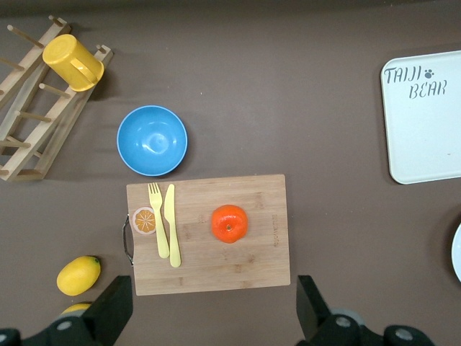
Prompt: Let's figure out how wide the blue bowl is.
Response: It measures about 13.4 cm.

Prompt: Which is at less depth: the wooden cutting board or the yellow mug?
Response: the yellow mug

Prompt: How far do you reckon the cream bear tray at (425, 137) is from the wooden cutting board at (252, 267)?
Response: Best guess: 46.4 cm.

Prompt: What's the camera's distance to the cream bear tray?
Response: 59.5 cm.

